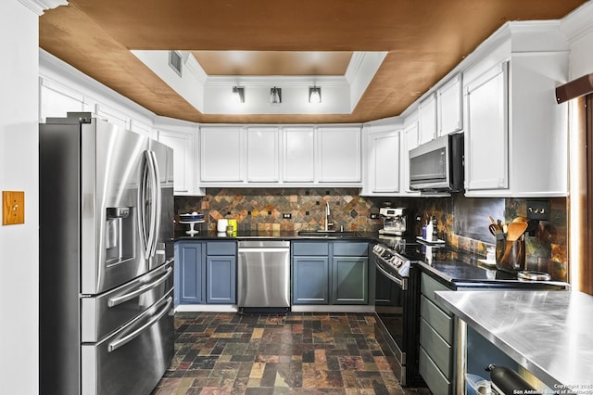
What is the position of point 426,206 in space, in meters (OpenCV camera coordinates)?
(1.50, 0.10, 4.08)

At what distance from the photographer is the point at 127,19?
6.19 ft

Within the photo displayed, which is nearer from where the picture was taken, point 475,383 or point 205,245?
point 475,383

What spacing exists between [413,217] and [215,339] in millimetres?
2743

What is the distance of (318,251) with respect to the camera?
423 centimetres

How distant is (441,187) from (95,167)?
229cm

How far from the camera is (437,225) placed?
375 cm

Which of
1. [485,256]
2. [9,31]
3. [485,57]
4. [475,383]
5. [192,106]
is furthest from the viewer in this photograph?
[192,106]

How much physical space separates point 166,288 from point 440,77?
2.69 metres

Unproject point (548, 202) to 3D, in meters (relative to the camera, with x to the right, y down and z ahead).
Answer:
(1.51, 0.03, 2.14)

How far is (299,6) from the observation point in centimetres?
174

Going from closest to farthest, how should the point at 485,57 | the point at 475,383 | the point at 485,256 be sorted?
the point at 475,383, the point at 485,57, the point at 485,256

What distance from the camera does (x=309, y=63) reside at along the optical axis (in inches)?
145

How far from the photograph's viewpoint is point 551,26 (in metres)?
1.94

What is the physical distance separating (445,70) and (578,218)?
4.37 ft

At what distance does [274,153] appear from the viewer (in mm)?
4562

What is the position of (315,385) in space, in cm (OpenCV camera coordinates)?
(14, 140, 264)

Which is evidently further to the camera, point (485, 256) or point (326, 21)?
point (485, 256)

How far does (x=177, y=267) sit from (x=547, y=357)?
3859mm

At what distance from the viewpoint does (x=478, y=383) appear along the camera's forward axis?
176cm

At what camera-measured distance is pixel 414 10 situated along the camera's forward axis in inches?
69.9

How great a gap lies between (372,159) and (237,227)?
6.64 ft

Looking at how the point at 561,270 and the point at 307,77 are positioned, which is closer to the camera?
the point at 561,270
